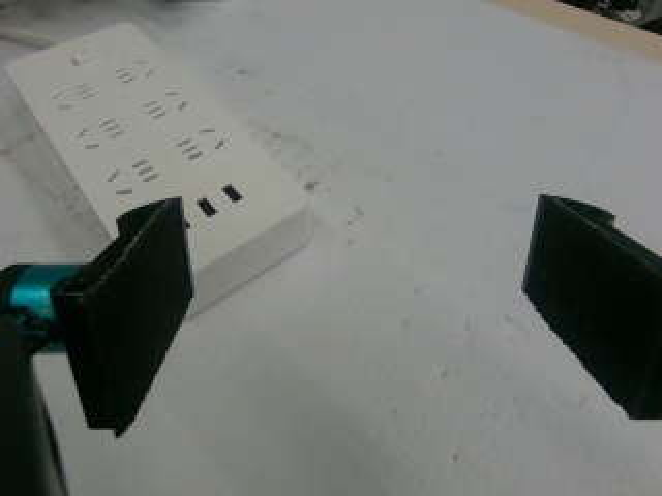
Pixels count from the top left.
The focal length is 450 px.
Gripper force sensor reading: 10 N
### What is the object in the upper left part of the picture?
It is a white power strip with several sockets and USB ports.

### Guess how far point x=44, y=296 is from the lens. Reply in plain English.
Point x=44, y=296 has a depth from the camera of 7.8cm.

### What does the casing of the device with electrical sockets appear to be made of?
It appears to be made of plastic.

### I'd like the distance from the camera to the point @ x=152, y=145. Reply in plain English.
The camera depth at the point @ x=152, y=145 is 23.0cm.

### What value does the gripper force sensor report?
10 N

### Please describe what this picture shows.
The picture shows two black gripper fingers above a white, marked surface on which a white power strip rests at the upper left.

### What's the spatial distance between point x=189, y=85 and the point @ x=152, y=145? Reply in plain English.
The 3D distance between point x=189, y=85 and the point @ x=152, y=145 comes to 5.2cm.

